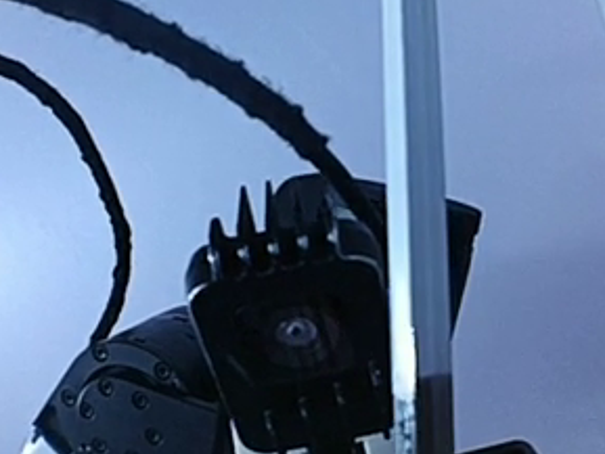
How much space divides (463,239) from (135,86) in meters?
0.385

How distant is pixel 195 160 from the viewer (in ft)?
1.771

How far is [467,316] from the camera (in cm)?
50.1

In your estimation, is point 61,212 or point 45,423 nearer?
point 45,423

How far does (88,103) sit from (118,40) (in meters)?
0.056

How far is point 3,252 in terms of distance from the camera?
21.95 inches

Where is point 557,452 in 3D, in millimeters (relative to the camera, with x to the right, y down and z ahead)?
(187, 174, 495)

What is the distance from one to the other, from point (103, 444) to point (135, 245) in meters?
0.305

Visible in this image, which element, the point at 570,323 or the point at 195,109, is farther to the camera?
the point at 195,109

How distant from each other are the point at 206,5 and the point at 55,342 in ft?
0.961

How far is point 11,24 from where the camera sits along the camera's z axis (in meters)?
0.565

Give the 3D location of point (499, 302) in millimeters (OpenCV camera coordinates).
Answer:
(141, 56, 499)

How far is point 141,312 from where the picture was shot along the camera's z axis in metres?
0.542

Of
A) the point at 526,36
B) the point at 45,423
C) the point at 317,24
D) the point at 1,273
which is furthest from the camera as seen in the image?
the point at 1,273

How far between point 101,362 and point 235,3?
364 millimetres

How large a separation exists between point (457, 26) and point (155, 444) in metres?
0.377

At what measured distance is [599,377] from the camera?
0.491m

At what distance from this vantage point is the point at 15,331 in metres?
0.554

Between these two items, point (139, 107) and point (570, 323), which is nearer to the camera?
point (570, 323)

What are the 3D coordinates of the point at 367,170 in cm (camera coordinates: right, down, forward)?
(4.7, -4.1, 51.3)

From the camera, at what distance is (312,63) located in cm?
52.3

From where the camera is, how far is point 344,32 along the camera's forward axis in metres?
0.520

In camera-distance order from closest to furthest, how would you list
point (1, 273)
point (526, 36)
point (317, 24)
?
point (526, 36) < point (317, 24) < point (1, 273)
